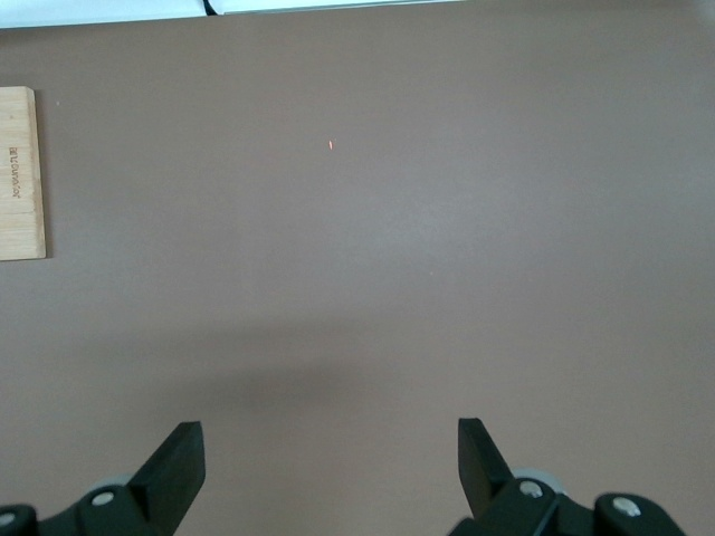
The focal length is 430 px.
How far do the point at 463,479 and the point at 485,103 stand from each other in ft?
1.871

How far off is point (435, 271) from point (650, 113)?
38.1 cm

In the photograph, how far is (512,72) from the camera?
1.992 ft

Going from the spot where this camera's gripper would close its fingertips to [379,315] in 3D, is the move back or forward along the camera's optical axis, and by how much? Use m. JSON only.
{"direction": "forward", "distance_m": 0.446}

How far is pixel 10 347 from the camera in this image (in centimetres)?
60.7

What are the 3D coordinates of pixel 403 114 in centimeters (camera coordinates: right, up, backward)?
(6.1, 21.9, -60.8)

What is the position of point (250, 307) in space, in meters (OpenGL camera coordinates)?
(-0.154, -0.053, -0.609)

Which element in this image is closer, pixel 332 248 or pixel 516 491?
pixel 516 491

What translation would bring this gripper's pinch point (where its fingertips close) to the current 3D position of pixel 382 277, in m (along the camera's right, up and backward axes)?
(0.042, 0.049, -0.446)

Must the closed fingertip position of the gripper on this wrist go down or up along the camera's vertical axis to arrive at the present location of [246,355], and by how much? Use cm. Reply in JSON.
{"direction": "down", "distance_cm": 6.2}

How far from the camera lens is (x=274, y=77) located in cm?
60.7

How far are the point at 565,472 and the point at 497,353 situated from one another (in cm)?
19.9

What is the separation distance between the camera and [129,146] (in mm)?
607

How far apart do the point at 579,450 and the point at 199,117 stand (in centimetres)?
71.8

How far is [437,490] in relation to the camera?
0.612 metres

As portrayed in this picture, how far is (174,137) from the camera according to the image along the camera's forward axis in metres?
0.607

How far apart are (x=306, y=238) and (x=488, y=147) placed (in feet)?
0.940

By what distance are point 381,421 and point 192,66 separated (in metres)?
0.569

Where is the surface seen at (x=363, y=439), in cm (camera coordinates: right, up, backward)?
(0.5, -24.0, -61.1)

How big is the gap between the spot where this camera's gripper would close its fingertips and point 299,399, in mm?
469

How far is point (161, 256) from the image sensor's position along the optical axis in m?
0.608

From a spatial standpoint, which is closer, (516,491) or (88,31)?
(516,491)

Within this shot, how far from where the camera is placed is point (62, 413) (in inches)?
23.95

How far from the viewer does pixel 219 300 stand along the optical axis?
60.9 centimetres

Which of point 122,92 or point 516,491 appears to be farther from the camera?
point 122,92
